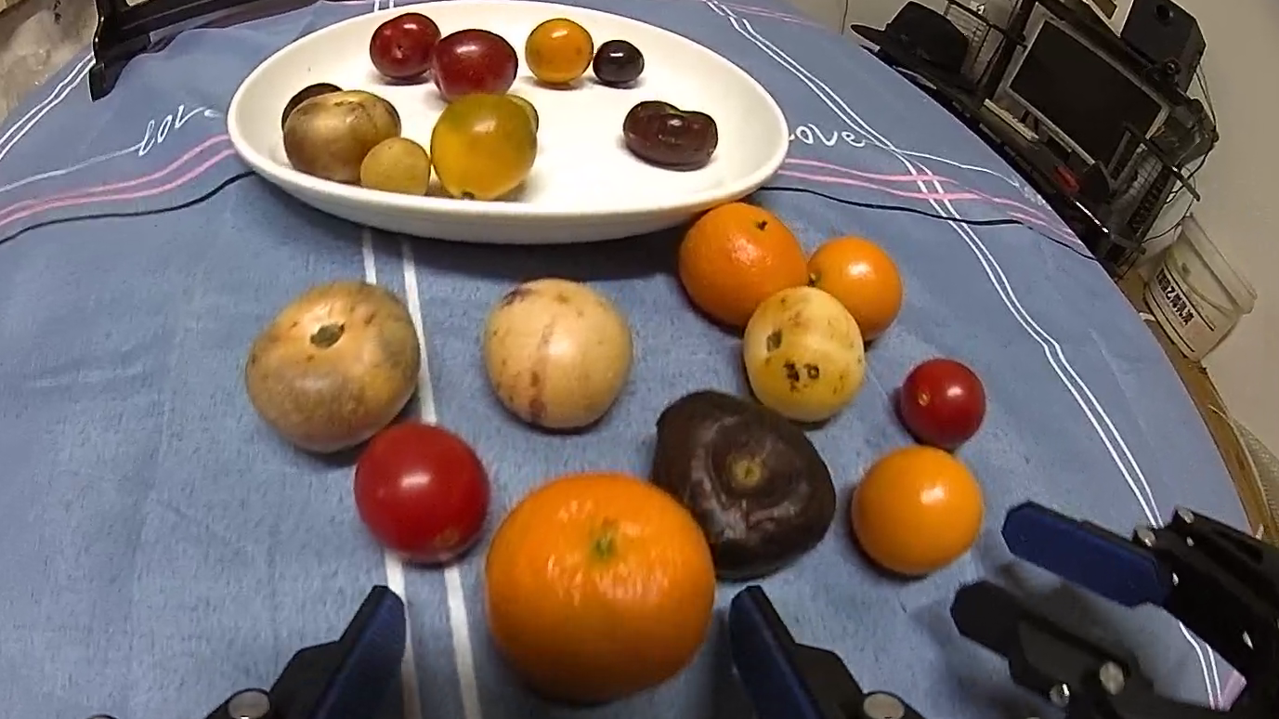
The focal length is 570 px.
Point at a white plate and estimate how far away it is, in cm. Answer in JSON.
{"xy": [588, 188], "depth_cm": 21.1}
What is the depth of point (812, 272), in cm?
17.6
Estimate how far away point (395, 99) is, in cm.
24.0
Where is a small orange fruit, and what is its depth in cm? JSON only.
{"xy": [598, 578], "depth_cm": 9.4}
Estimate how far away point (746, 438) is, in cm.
12.9
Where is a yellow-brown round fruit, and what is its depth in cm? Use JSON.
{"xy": [334, 368], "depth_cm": 12.3}
